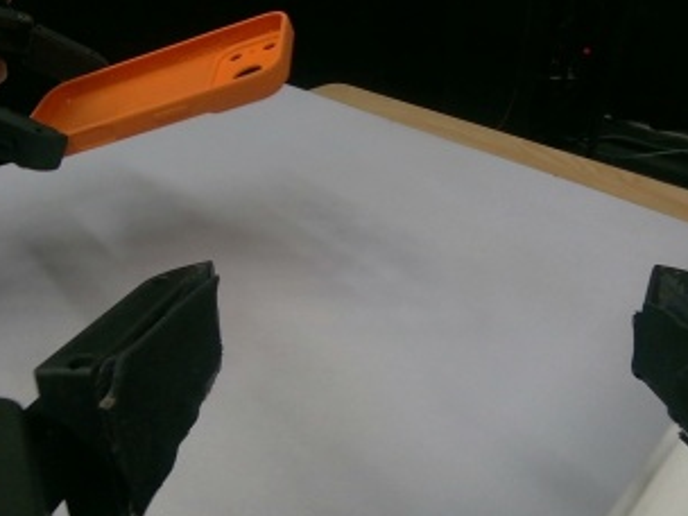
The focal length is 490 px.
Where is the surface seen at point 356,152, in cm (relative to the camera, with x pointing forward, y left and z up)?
(48.4, -1.3, 10.3)

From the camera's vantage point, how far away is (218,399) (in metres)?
0.26

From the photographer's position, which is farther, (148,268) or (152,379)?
(148,268)

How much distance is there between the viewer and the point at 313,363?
271 mm

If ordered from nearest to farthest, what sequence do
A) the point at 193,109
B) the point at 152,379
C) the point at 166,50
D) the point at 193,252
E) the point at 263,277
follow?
1. the point at 152,379
2. the point at 193,109
3. the point at 166,50
4. the point at 263,277
5. the point at 193,252

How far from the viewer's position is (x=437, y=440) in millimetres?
228

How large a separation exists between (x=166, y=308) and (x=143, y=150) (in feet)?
1.58

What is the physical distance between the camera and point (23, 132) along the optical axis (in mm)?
232

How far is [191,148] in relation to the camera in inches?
20.06

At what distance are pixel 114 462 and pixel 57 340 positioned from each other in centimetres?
27.4

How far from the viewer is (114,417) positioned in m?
0.06

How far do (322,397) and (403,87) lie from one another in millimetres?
1572

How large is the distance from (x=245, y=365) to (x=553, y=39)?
67.60 inches

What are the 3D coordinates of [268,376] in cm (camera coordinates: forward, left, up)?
(26.6, 4.0, -6.4)

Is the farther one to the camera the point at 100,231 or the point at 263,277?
the point at 100,231

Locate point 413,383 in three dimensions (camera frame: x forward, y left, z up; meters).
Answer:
(0.255, -0.036, -0.066)

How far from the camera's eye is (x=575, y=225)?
363 millimetres

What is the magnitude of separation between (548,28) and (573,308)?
1.49 meters

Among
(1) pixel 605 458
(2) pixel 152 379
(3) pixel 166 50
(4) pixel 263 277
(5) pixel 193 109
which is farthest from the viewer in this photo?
(4) pixel 263 277

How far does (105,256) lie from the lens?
0.36 metres

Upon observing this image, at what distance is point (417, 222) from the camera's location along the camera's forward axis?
37.9 centimetres

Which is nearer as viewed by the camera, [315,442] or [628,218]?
[315,442]

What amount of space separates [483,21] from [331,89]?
98.7 cm
